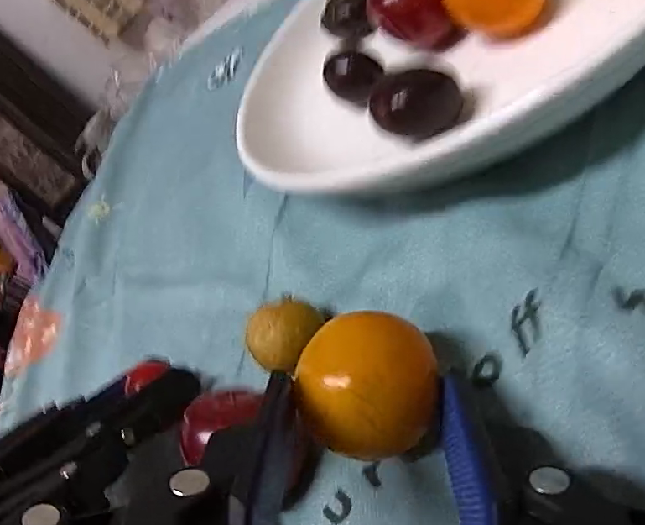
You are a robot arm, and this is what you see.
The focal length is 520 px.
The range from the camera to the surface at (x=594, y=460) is 3.6 in.
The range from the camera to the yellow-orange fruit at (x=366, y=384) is 4.4 in.
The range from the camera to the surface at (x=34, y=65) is 57.2 in.
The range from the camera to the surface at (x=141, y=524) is 2.6 in.
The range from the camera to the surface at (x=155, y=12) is 48.7 in.
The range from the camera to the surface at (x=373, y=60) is 8.2 in.
